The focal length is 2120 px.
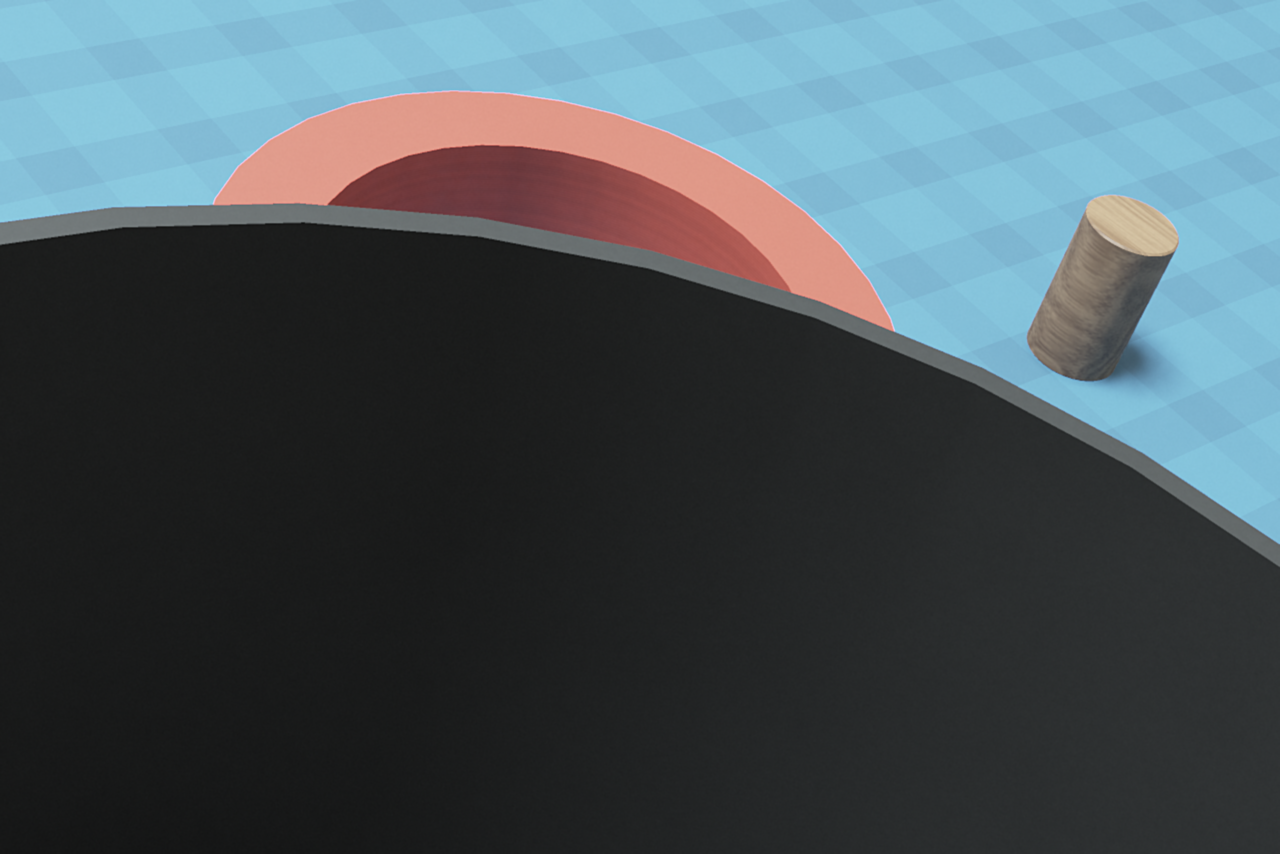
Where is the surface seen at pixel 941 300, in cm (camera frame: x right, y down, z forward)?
(6.0, -2.5, 42.0)

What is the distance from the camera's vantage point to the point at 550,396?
217 mm

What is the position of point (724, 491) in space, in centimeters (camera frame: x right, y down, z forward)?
(0.9, 0.7, 22.3)

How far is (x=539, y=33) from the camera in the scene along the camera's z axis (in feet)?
1.503

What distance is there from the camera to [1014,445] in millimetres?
207

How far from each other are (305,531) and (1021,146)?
11.23 inches

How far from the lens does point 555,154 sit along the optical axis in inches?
13.38

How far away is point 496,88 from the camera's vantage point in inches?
17.23

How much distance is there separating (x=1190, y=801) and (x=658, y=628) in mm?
60

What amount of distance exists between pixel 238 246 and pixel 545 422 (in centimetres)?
3.9

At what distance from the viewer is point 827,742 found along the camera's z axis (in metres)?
0.238

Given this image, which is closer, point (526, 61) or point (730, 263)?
point (730, 263)

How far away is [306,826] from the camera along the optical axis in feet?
0.849

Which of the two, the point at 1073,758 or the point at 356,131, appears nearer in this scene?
the point at 1073,758

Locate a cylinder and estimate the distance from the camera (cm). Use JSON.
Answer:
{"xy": [1102, 287], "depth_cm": 39.7}

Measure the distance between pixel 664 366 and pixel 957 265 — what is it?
22.8 cm

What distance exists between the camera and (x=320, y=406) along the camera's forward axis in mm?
214
